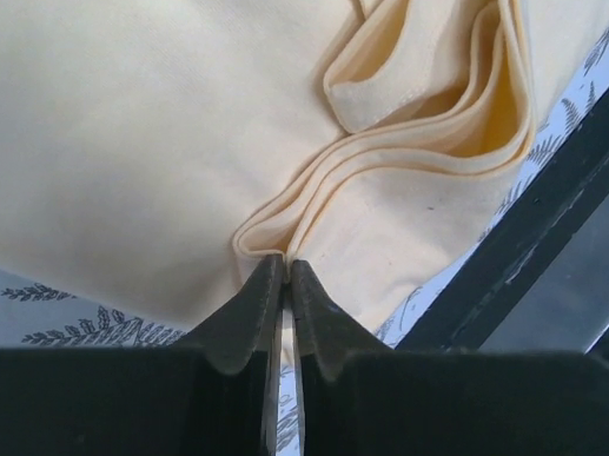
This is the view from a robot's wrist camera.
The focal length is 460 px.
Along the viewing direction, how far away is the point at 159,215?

About 128 mm from the camera.

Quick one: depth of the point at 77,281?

I'd say 125 mm.

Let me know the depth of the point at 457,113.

Depth: 149 mm.

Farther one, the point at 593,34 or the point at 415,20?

The point at 593,34 is deeper.

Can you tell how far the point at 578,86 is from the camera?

255 mm or so.

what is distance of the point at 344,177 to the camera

Roughly 159 mm.

